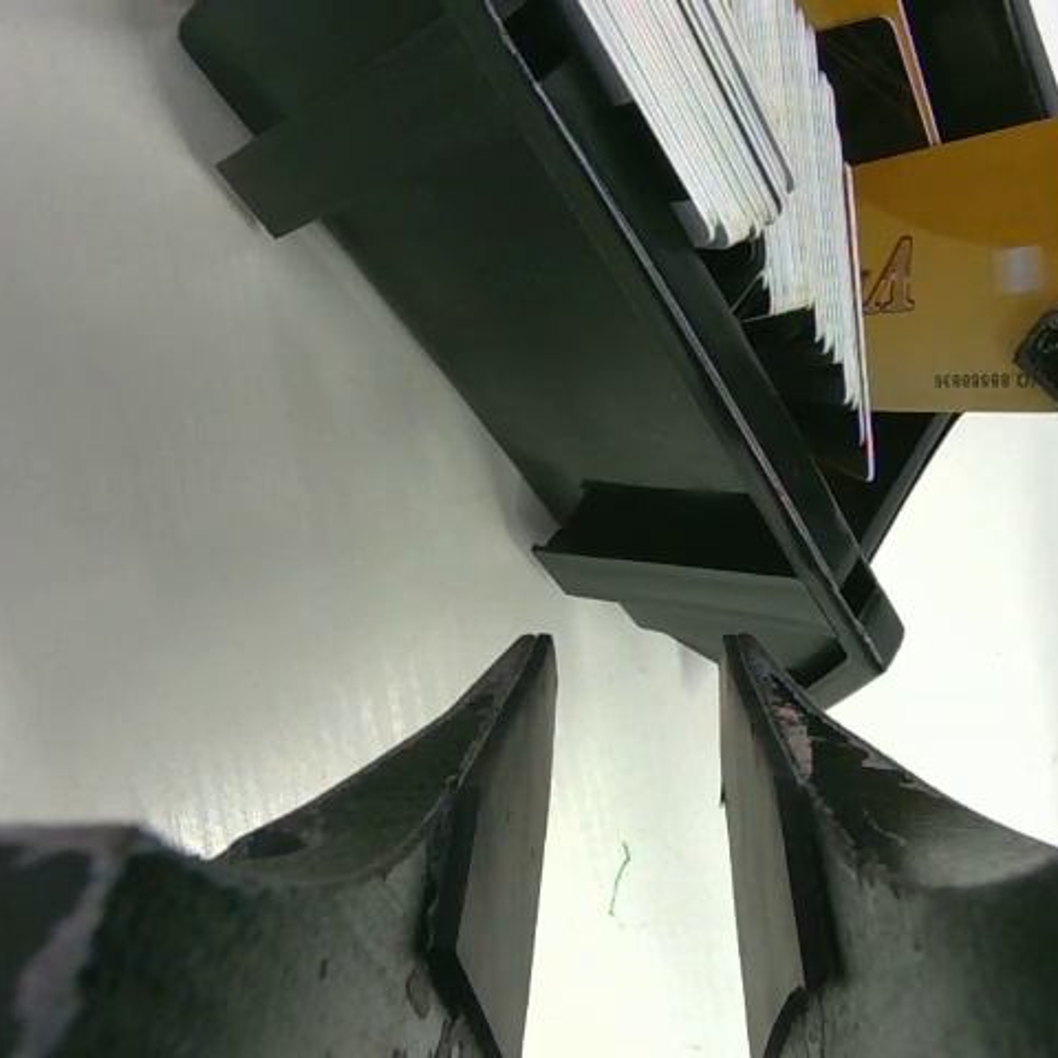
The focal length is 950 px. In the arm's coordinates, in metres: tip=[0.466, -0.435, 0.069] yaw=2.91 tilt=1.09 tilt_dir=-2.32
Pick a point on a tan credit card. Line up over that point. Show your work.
Tan credit card: pixel (966, 210)
Spot straight below the gripper: (462, 628)
Error right in the picture ≈ 0.064 m
Error up in the picture ≈ 0.078 m
Picture right, in the arm's axes = (cos(yaw), sin(yaw)) = (cos(2.91), sin(2.91)) = (-0.973, 0.230)
Picture up, in the arm's axes = (-sin(yaw), cos(yaw)) = (-0.230, -0.973)
Move = error right × picture right + error up × picture up = 0.064 × (-0.973, 0.230) + 0.078 × (-0.230, -0.973) = (-0.080, -0.061) m
New position = tip + move = (0.466, -0.435) + (-0.080, -0.061) = (0.386, -0.496) m
Distance to move = √((-0.080)² + (-0.061)²) = 0.101 m
Lined up already (within 0.02 m)? 0.101 ≥ 0.02, so no
